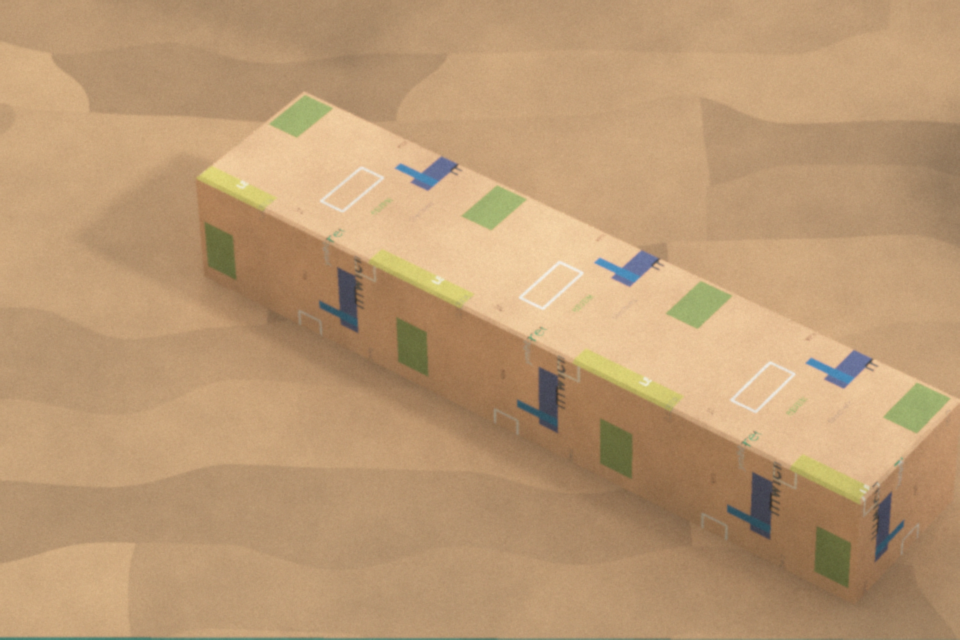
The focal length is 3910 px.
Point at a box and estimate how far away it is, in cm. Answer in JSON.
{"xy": [583, 344], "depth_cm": 94.7}
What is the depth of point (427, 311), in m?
0.97
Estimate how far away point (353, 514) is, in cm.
95.4
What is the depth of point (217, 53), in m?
1.09
